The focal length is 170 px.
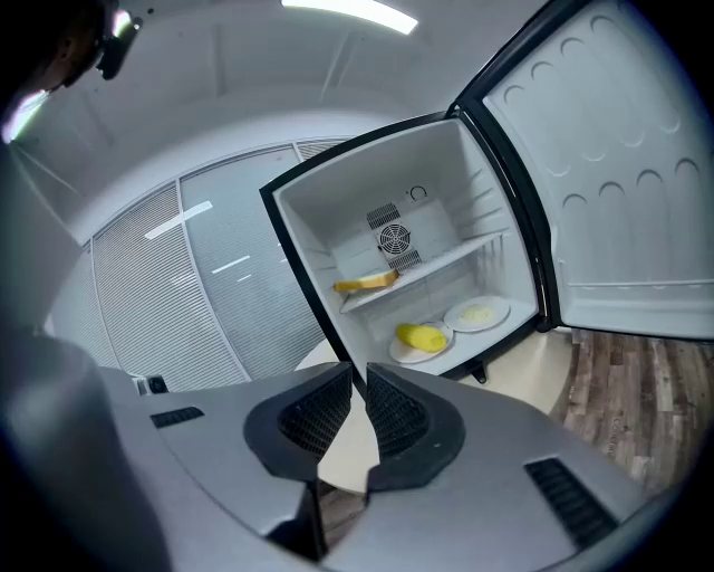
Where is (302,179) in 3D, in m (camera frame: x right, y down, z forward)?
(-0.092, -0.171, 0.247)

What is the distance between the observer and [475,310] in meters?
0.349

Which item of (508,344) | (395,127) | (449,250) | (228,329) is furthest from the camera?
(228,329)

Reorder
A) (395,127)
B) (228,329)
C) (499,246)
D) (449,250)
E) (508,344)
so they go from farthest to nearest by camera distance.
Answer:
(228,329)
(449,250)
(499,246)
(508,344)
(395,127)

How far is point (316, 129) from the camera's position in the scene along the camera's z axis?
1.428m

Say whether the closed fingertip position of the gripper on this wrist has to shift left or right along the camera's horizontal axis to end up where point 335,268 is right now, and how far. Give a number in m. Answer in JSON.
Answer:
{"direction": "left", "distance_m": 0.052}

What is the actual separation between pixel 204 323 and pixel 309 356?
0.870 metres

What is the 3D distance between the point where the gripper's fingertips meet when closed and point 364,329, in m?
0.311

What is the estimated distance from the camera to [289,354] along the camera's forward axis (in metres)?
1.134

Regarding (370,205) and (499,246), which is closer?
(499,246)

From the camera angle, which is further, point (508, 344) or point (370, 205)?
point (370, 205)

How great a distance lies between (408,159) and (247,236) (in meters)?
1.240

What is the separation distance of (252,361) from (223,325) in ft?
1.068

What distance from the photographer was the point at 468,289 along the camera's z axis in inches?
17.26

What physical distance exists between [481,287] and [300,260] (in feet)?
1.523

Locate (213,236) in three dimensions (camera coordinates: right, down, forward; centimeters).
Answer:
(-108.4, -34.7, 101.0)

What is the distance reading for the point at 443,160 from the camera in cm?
30.8

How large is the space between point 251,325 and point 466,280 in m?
1.273

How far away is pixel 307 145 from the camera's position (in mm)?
1376

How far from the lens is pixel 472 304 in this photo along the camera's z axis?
0.380 metres

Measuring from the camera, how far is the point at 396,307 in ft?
1.522

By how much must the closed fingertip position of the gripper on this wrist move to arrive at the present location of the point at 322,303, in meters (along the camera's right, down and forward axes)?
(-0.050, -0.020, 0.158)

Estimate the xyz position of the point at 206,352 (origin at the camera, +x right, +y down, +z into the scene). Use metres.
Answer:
(-1.071, 0.493, 0.903)

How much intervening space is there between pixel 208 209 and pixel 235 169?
17.20 inches

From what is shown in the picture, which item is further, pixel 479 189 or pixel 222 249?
pixel 222 249

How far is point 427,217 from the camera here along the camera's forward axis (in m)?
0.431

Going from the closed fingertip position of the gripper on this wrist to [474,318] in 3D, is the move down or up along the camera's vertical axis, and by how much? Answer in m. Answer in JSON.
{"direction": "down", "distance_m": 0.027}
